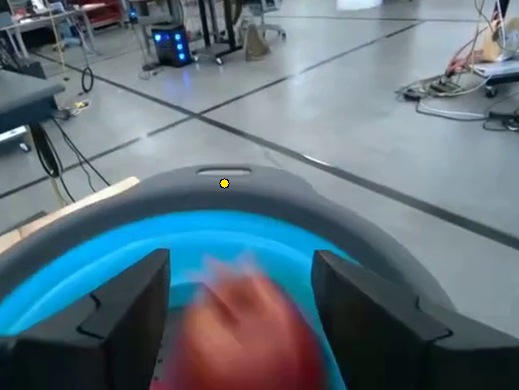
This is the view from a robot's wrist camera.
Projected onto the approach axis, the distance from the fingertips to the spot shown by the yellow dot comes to 3.8 inches.
